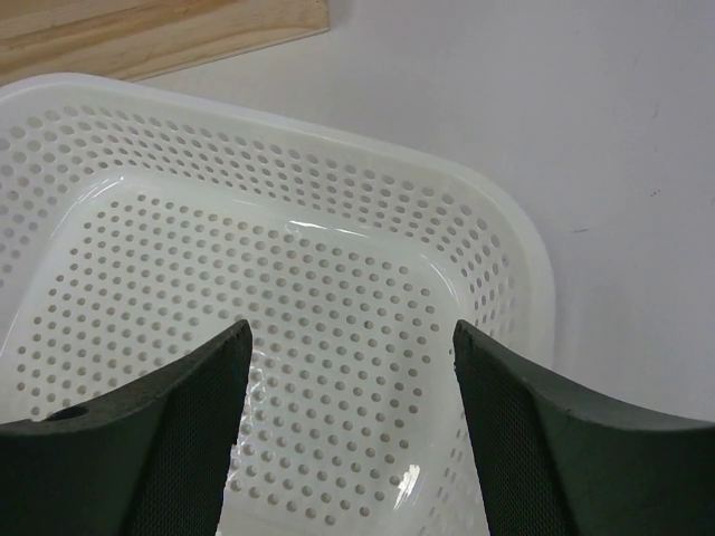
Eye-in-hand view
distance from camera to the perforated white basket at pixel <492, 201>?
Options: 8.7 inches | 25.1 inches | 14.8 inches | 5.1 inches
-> 8.7 inches
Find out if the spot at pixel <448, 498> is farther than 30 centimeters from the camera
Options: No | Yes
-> No
